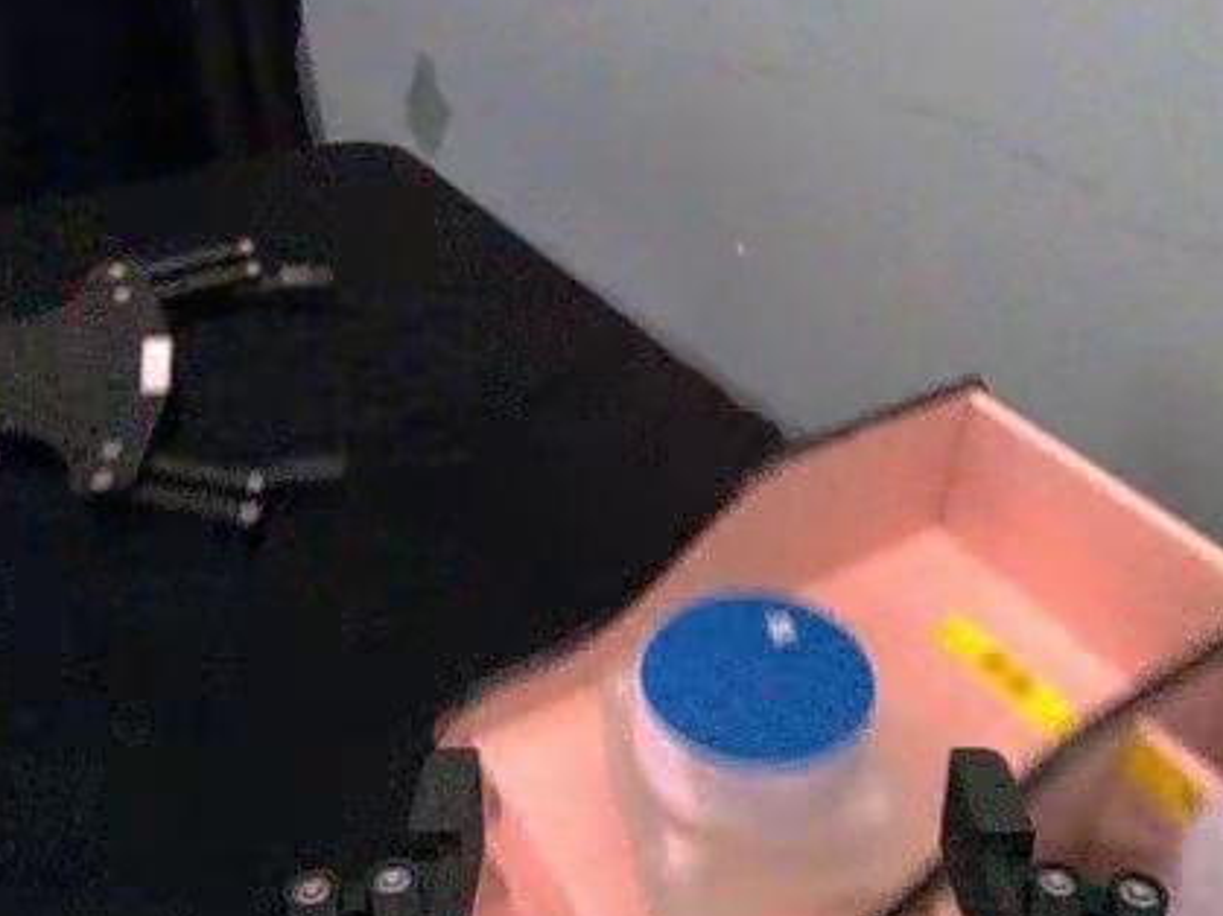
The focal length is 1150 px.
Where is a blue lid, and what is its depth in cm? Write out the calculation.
Pixel: (757, 681)
Edge pixels: (640, 681), (874, 681)
Size in the image = 874 − 640 = 234 px
Physical size ≈ 5.0 cm
Distance from the camera = focal length × physical size ÷ size in the image = 1150 × 5.0 ÷ 234 = 24.6 cm
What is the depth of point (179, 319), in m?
0.382
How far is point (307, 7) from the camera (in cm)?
92.3
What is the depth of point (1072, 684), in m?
0.328
